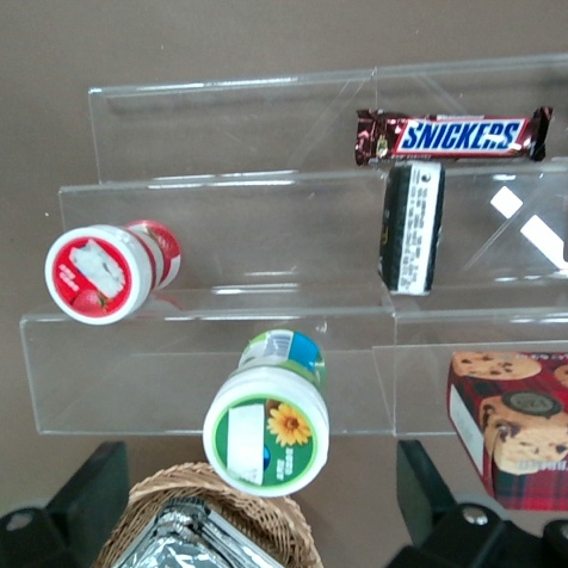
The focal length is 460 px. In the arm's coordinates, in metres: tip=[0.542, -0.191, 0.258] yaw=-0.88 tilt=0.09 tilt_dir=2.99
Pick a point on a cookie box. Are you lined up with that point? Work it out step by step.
Cookie box: pixel (565, 432)
Going straight down, the gripper lands at: (276, 398)
Error right in the image ≈ 0.118 m
Error up in the image ≈ -0.014 m
Image right, in the arm's axes = (cos(yaw), sin(yaw)) = (cos(-0.88), sin(-0.88)) = (0.637, -0.771)
Image up, in the arm's axes = (-sin(yaw), cos(yaw)) = (0.771, 0.637)
Move = error right × image right + error up × image up = 0.118 × (0.637, -0.771) + (-0.014) × (0.771, 0.637) = (0.064, -0.100) m
Goal = tip + move = (0.542, -0.191) + (0.064, -0.100) = (0.606, -0.291) m
Length of the move = √(0.064² + (-0.100)²) = 0.119 m
Lined up (within 0.02 m)? 0.119 ≥ 0.02, so no
